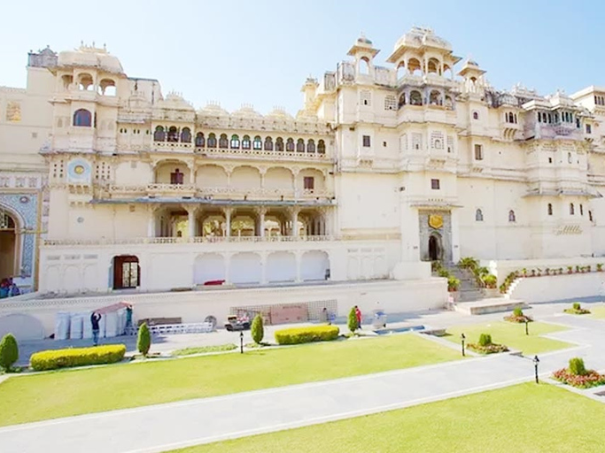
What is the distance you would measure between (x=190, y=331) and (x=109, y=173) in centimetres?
1655

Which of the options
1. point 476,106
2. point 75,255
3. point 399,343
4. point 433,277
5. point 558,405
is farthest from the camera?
point 476,106

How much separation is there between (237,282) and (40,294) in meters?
13.2

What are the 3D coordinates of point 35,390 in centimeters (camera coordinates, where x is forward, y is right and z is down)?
(1137, -820, 506)

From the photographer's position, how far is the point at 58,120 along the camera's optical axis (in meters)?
29.1

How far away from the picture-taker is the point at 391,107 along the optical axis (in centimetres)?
3536

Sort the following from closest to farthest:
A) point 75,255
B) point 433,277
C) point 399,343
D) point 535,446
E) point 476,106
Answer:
1. point 535,446
2. point 399,343
3. point 75,255
4. point 433,277
5. point 476,106

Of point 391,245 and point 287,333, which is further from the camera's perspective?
point 391,245

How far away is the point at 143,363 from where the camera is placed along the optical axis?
46.4ft

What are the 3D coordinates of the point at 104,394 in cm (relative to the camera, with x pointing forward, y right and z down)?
(1102, -589, 500)

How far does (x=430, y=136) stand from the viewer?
33663 millimetres

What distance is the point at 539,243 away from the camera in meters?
38.7

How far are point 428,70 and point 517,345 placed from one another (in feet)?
93.5

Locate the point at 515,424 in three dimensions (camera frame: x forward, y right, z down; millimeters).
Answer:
(8576, 4919, 4562)

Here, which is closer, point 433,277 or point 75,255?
point 75,255

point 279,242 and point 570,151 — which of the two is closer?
point 279,242

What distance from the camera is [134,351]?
1639 cm

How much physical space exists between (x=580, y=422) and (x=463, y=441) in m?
3.20

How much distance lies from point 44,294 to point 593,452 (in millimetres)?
28573

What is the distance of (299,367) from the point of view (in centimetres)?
1323

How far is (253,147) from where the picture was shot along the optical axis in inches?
1320

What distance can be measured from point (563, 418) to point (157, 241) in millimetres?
24851

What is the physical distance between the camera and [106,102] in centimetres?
3000
